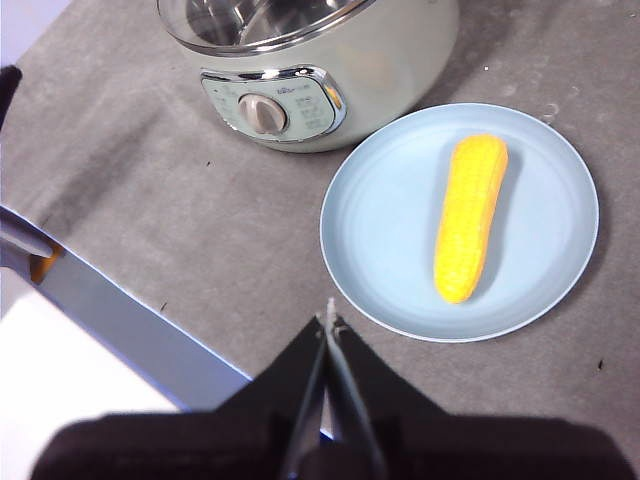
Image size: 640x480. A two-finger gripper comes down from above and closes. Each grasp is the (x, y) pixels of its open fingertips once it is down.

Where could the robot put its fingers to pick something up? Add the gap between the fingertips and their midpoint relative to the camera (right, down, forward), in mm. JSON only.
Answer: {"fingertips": [[431, 220], [507, 232]], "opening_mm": 56, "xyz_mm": [106, -10, 343]}

